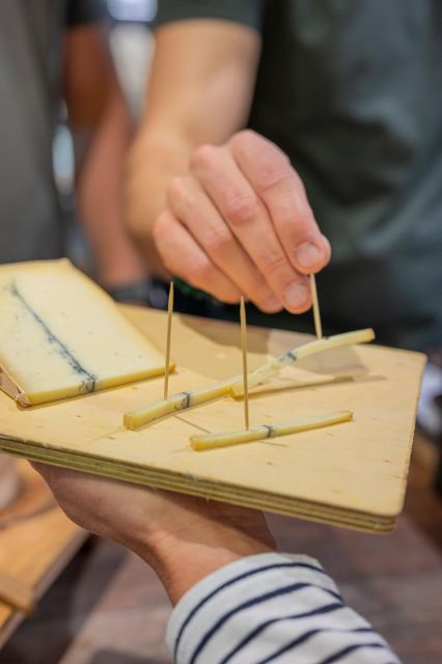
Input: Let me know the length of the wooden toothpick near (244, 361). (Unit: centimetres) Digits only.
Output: 6.0
